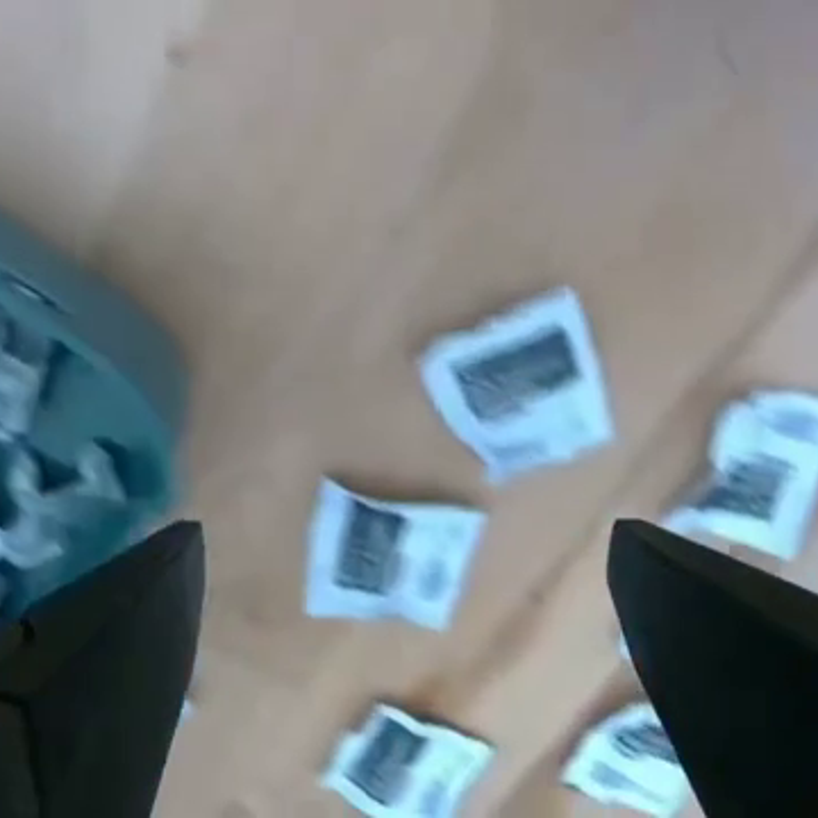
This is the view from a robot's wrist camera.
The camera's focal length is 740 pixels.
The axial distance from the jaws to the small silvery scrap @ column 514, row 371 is 12.4 cm.
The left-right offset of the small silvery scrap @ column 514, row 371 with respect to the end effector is 4.5 cm to the right.
